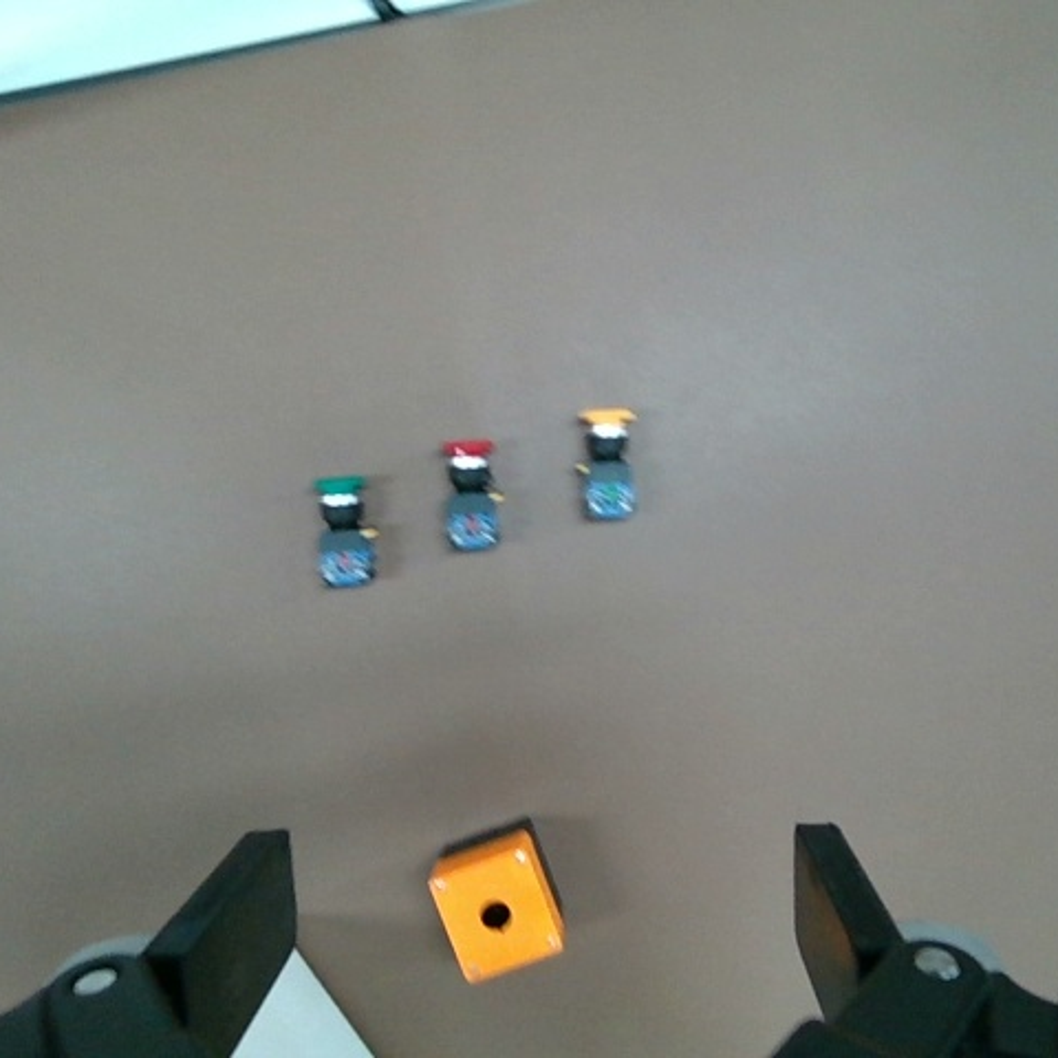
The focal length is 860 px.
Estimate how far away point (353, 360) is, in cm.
62.8
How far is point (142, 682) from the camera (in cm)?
63.6
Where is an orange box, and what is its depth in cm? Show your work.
Location: (490, 882)
Endpoints: (474, 838), (522, 966)
Size in the image = sqrt((522 - 474)^2 + (966 - 838)^2) = 137 px
True size: about 9.4 cm
Distance = focal length * true size / size in the image = 860 * 9.4 / 137 = 59.0 cm
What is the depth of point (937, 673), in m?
0.652
